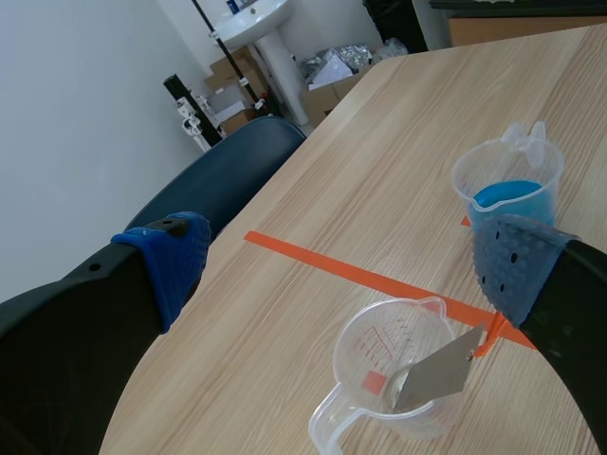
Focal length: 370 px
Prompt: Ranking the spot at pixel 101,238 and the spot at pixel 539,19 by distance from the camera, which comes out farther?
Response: It would be the spot at pixel 101,238.

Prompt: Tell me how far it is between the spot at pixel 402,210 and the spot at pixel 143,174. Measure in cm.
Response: 128.0 centimetres

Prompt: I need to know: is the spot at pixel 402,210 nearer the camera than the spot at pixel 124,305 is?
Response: no

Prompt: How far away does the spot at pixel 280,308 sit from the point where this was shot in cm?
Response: Roughly 46.8 centimetres.

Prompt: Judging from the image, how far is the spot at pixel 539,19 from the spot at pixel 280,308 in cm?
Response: That's roughly 77.2 centimetres.

